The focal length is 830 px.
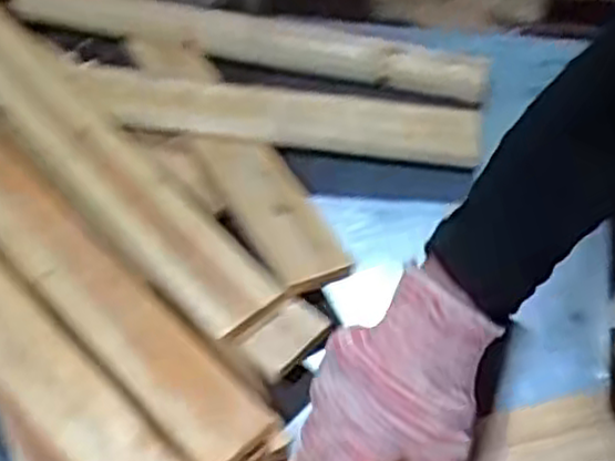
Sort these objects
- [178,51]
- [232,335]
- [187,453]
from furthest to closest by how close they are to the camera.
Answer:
[178,51]
[232,335]
[187,453]

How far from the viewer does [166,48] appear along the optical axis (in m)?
0.89

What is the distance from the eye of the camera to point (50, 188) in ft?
2.29

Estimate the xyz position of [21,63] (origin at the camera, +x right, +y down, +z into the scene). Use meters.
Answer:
(-0.271, -0.157, 0.786)

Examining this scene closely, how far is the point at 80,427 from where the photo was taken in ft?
1.89

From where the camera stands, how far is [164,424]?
0.57m

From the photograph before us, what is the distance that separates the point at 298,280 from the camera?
65.3 cm

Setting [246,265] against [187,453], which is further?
[246,265]

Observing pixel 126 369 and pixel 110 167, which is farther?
pixel 110 167

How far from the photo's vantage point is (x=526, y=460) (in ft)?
1.91

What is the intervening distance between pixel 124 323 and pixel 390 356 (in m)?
0.24

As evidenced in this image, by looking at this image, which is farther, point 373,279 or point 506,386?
point 373,279

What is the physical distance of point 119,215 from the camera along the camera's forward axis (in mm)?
683

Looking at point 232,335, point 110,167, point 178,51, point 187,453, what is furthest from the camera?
point 178,51

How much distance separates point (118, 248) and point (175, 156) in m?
0.14

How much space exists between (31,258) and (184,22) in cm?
37.7

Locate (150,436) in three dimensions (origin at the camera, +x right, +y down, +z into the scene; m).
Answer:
(-0.110, 0.143, 0.567)

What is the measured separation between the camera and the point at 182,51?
0.88m

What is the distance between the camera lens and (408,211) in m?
0.77

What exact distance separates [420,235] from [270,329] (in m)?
0.19

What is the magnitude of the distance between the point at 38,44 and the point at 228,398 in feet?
1.54

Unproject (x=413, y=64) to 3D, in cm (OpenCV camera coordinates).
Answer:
(11.0, -17.2, 87.7)

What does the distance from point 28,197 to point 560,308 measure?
0.44 metres
